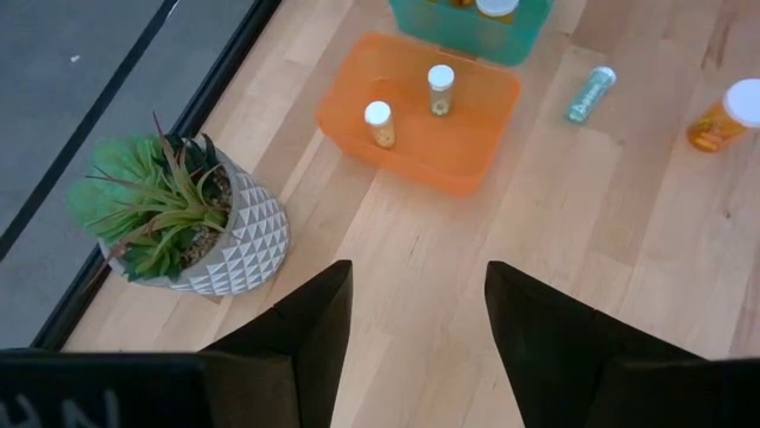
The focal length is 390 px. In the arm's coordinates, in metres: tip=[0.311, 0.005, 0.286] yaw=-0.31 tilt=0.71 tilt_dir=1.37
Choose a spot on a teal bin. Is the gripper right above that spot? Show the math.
Teal bin: at (439, 23)
Where the gripper would land: (422, 339)
Offset right in the picture ≈ 0.034 m
Offset up in the picture ≈ 0.348 m
Picture right, in the arm's axes = (cos(yaw), sin(yaw)) = (cos(-0.31), sin(-0.31)) = (0.952, -0.305)
Picture up, in the arm's axes = (-sin(yaw), cos(yaw)) = (0.305, 0.952)
Move = offset right × picture right + offset up × picture up = 0.034 × (0.952, -0.305) + 0.348 × (0.305, 0.952) = (0.139, 0.321) m
Target = tip + move = (0.311, 0.005) + (0.139, 0.321) = (0.450, 0.326) m
Length of the move = √(0.139² + 0.321²) = 0.350 m
Lined up (within 0.02 m)? 0.350 ≥ 0.02, so no
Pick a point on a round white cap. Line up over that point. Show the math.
Round white cap: at (378, 108)
Where the gripper would land: (422, 339)
Offset right in the picture ≈ -0.036 m
Offset up in the picture ≈ 0.221 m
Picture right, in the arm's axes = (cos(yaw), sin(yaw)) = (cos(-0.31), sin(-0.31)) = (0.952, -0.305)
Picture up, in the arm's axes = (-sin(yaw), cos(yaw)) = (0.305, 0.952)
Move = offset right × picture right + offset up × picture up = -0.036 × (0.952, -0.305) + 0.221 × (0.305, 0.952) = (0.033, 0.221) m
Target = tip + move = (0.311, 0.005) + (0.033, 0.221) = (0.344, 0.226) m
Length of the move = √(0.033² + 0.221²) = 0.223 m
Lined up to begin with (within 0.02 m)? 0.223 ≥ 0.02, so no
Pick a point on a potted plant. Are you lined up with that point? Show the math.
Potted plant: at (185, 221)
Where the gripper would land: (422, 339)
Offset right in the picture ≈ -0.177 m
Offset up in the picture ≈ 0.080 m
Picture right, in the arm's axes = (cos(yaw), sin(yaw)) = (cos(-0.31), sin(-0.31)) = (0.952, -0.305)
Picture up, in the arm's axes = (-sin(yaw), cos(yaw)) = (0.305, 0.952)
Move = offset right × picture right + offset up × picture up = -0.177 × (0.952, -0.305) + 0.080 × (0.305, 0.952) = (-0.144, 0.130) m
Target = tip + move = (0.311, 0.005) + (-0.144, 0.130) = (0.167, 0.135) m
Length of the move = √((-0.144)² + 0.130²) = 0.194 m
Lined up (within 0.02 m)? 0.194 ≥ 0.02, so no
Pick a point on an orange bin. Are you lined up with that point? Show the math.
Orange bin: at (442, 153)
Where the gripper would land: (422, 339)
Offset right in the picture ≈ 0.031 m
Offset up in the picture ≈ 0.202 m
Picture right, in the arm's axes = (cos(yaw), sin(yaw)) = (cos(-0.31), sin(-0.31)) = (0.952, -0.305)
Picture up, in the arm's axes = (-sin(yaw), cos(yaw)) = (0.305, 0.952)
Move = offset right × picture right + offset up × picture up = 0.031 × (0.952, -0.305) + 0.202 × (0.305, 0.952) = (0.091, 0.183) m
Target = tip + move = (0.311, 0.005) + (0.091, 0.183) = (0.402, 0.188) m
Length of the move = √(0.091² + 0.183²) = 0.204 m
Lined up (within 0.02 m)? 0.204 ≥ 0.02, so no
